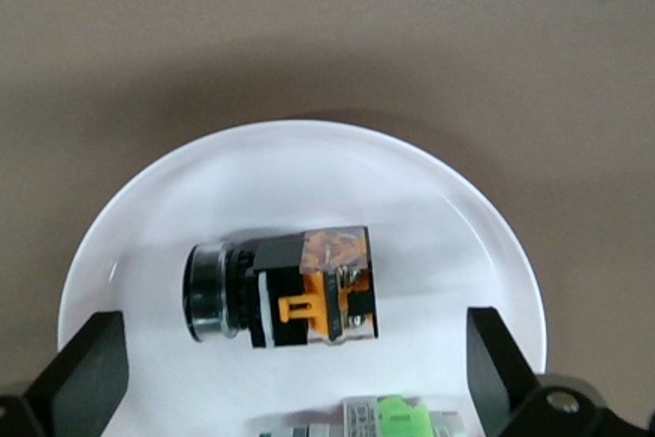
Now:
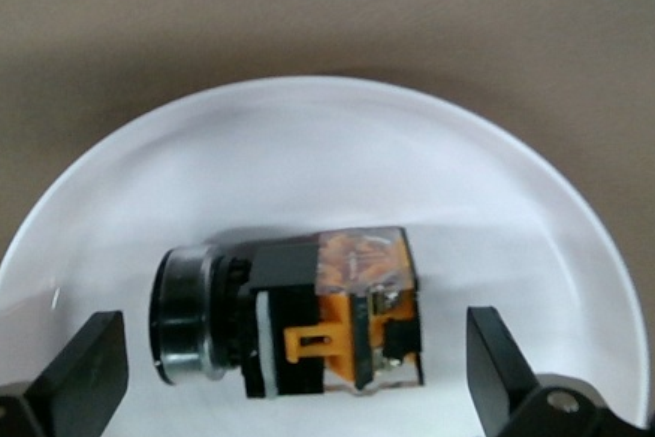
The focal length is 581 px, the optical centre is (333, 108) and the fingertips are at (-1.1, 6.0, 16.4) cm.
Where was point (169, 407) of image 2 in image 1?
[196, 363]
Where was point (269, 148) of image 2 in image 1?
[267, 170]
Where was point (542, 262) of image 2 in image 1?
[468, 249]
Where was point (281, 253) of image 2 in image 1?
[276, 246]
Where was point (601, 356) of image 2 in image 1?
[514, 318]
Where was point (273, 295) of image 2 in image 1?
[269, 274]
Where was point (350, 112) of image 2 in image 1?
[326, 144]
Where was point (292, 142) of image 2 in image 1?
[284, 166]
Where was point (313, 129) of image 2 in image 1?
[299, 156]
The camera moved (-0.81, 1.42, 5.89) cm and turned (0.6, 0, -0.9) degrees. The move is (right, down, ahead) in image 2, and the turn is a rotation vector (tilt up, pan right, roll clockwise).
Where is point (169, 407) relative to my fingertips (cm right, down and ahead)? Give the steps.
Same point in image 1: (196, 363)
Lens distortion: small
Without the rotation = (196, 363) rotated by (-0.6, 0, 0.9) degrees = (191, 368)
Disparity in y = 368 - 407 = -39 px
Pixels from centre = 368 - 108 = 260 px
Depth = (focal length · move down - pixels from centre · move ahead) / disparity = (581 · 1.42 - 260 · 5.89) / (-39) = (825.02 - 1531.4) / (-39) = -706.38 / (-39) = 18.1 cm
Right of the camera = (x - centre x) · depth / focal length = (169 - 333) · 18.1 / 581 = -5.1 cm
Down from the camera = (y - centre y) · depth / focal length = (407 - 108) · 18.1 / 581 = 9.3 cm
Offset = (right, down, depth) - fingertips = (-5.1, 9.3, 18.1) - (-1.1, 6.0, 16.4) = (-4.0, 3.3, 1.7) cm
Would closing now pinch that exact spot? no
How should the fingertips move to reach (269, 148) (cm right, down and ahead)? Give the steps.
Same point in image 1: (267, 170)
Lens distortion: small
Without the rotation = (267, 170) rotated by (-0.6, 0, 0.9) degrees = (266, 175)
Disparity in y = 175 - 148 = 27 px
Pixels from centre = 175 - 108 = 67 px
Depth = (focal length · move down - pixels from centre · move ahead) / disparity = (581 · 1.42 - 67 · 5.89) / 27 = (825.02 - 394.63) / 27 = 430.39 / 27 = 15.9 cm
Right of the camera = (x - centre x) · depth / focal length = (269 - 333) · 15.9 / 581 = -1.8 cm
Down from the camera = (y - centre y) · depth / focal length = (148 - 108) · 15.9 / 581 = 1.1 cm
Offset = (right, down, depth) - fingertips = (-1.8, 1.1, 15.9) - (-1.1, 6.0, 16.4) = (-0.7, -4.9, -0.5) cm
Would closing now pinch that exact spot? no
